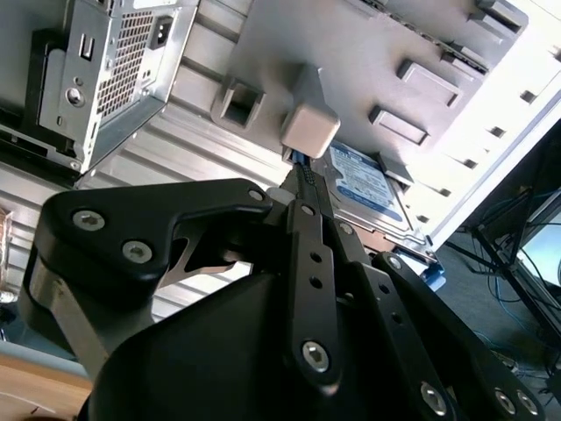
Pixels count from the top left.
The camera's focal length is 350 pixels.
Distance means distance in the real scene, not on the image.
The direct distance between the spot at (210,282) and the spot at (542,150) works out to 1.180 m.
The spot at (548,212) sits 1.128 m from the camera.
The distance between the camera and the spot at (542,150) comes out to 1.111 m.
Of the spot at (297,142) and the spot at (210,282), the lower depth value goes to the spot at (297,142).
